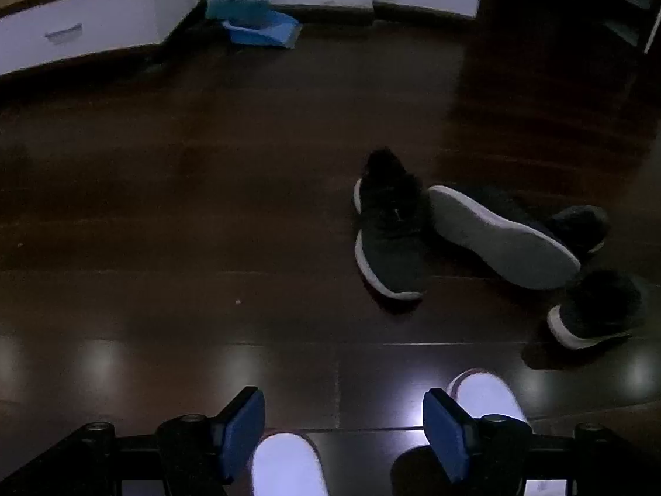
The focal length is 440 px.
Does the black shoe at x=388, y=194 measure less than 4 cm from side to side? No.
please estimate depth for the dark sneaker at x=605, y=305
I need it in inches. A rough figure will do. Its depth is about 22 in.
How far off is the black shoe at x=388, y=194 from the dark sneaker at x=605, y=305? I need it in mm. It's about 371 mm.
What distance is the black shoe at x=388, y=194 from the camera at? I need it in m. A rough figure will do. Looks like 0.66 m.
